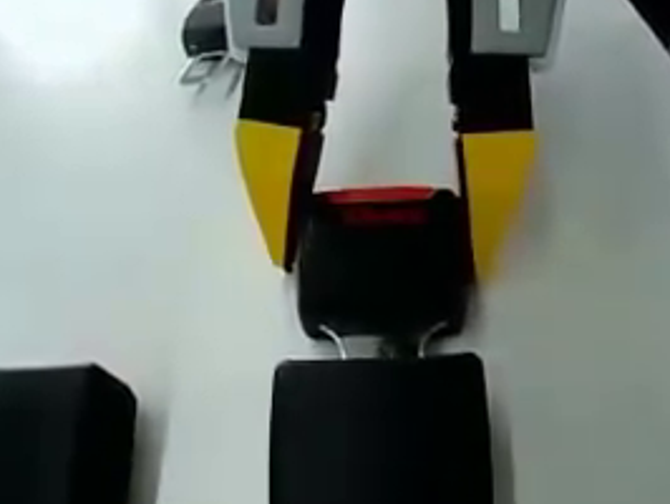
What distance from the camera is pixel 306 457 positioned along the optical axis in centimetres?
10.8

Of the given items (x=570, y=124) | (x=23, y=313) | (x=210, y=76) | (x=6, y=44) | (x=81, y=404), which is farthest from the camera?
(x=6, y=44)

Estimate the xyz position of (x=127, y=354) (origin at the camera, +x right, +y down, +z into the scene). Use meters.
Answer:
(-0.067, 0.031, 0.160)

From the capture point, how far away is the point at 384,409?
0.364ft

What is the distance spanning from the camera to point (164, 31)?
303 mm

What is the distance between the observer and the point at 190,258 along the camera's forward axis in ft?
0.59

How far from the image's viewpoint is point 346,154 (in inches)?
8.08

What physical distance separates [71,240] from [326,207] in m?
0.11

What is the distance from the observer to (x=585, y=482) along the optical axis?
0.12 meters

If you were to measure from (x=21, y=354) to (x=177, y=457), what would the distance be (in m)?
0.08

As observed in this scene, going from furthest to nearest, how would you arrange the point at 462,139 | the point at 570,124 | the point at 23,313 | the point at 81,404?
the point at 570,124, the point at 23,313, the point at 462,139, the point at 81,404

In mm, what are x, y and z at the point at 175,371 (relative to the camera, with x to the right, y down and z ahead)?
(-49, 35, 154)

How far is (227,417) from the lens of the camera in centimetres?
14.3

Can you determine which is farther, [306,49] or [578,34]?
[578,34]

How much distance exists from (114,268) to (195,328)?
46mm

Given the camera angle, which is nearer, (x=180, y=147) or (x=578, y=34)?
(x=180, y=147)

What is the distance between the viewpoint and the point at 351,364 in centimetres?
11.8

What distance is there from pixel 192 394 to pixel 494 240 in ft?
0.33

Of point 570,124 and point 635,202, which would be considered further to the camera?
point 570,124

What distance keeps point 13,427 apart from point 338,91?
18.5 cm

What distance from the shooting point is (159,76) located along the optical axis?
265 millimetres

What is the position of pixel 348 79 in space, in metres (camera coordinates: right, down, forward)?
(0.005, -0.081, 0.239)

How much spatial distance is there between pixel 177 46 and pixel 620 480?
298 mm
